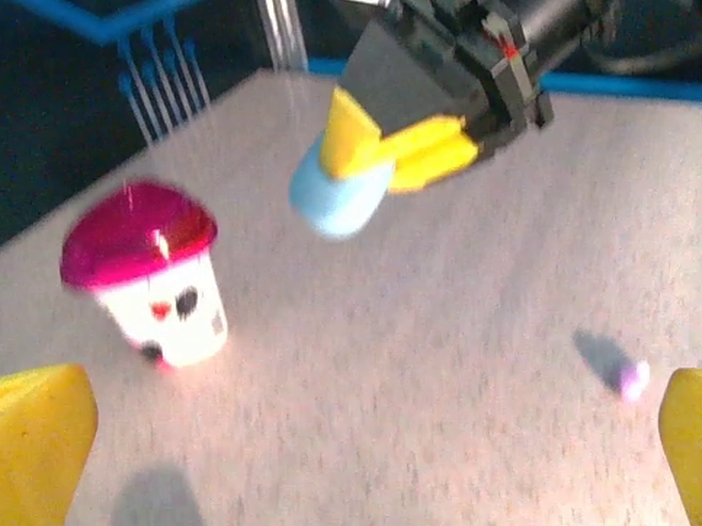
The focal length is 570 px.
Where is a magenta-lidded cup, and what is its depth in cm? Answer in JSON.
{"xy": [138, 252], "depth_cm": 34.2}
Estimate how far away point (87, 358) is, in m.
0.42
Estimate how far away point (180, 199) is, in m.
0.38
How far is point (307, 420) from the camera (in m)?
0.35
